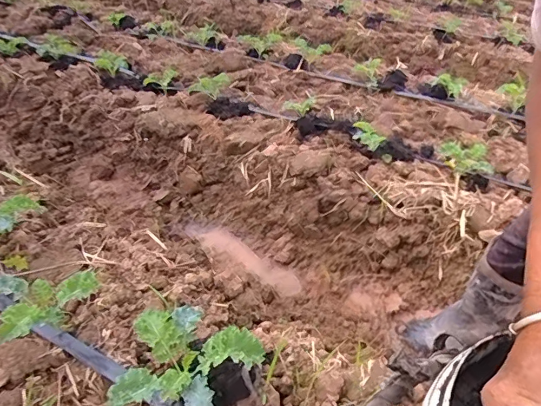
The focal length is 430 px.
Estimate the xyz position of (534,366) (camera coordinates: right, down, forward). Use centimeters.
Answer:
(16.1, 10.0, 25.5)

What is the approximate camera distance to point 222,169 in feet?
3.91

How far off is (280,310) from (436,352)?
0.43m

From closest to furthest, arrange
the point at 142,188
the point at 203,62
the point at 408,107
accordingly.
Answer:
the point at 142,188 < the point at 408,107 < the point at 203,62

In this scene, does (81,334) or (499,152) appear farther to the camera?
(499,152)

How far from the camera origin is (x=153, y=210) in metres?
1.19

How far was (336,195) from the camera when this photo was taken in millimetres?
1033

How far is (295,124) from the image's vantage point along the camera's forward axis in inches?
49.11

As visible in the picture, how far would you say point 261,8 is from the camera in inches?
99.23

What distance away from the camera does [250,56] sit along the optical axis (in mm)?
1689

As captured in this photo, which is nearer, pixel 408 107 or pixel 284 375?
pixel 284 375

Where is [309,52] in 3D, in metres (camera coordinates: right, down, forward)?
(0.154, -0.598, 1.677)

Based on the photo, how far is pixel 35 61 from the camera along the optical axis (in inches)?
68.00

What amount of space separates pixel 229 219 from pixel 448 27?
180.6 cm

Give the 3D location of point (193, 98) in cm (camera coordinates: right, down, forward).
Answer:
(-25.2, -34.6, 141.3)

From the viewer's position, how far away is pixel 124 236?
2.836 ft

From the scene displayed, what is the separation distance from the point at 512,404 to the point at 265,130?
3.388 feet

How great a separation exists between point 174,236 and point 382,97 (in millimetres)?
831

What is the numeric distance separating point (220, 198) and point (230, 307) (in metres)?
0.48

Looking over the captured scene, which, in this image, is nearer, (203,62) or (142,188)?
(142,188)

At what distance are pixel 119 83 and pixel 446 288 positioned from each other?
1272 mm

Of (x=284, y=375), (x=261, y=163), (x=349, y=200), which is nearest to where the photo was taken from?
(x=284, y=375)

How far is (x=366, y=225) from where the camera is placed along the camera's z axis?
101.5 centimetres
